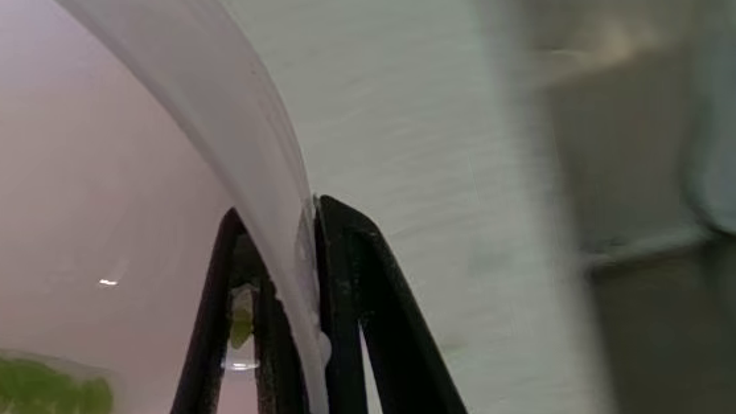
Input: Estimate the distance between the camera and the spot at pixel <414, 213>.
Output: The camera is 13.3 inches from the spot at pixel <414, 213>.
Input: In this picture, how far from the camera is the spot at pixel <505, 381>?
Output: Close to 13.7 inches.
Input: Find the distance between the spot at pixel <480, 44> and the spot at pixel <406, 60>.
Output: Approximately 1.1 inches.
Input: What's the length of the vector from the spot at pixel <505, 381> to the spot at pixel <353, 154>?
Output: ~4.3 inches
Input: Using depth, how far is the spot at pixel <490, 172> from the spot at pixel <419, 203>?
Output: ~1.1 inches
